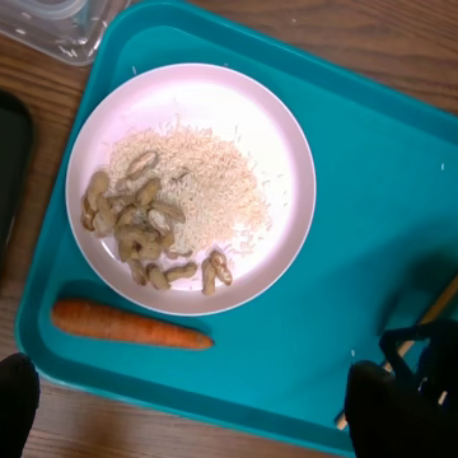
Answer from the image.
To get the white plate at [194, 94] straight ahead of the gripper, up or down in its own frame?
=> Up.
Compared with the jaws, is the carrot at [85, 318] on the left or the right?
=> Left.
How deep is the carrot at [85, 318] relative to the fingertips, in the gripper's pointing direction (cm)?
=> Approx. 17.5 centimetres.
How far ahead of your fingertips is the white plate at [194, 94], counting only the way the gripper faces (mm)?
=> Approx. 250 millimetres.
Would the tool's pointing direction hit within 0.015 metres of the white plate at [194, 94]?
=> Nope.
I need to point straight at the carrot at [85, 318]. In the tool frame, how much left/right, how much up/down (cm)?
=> Left: 7.9 centimetres, then down: 12.1 centimetres.
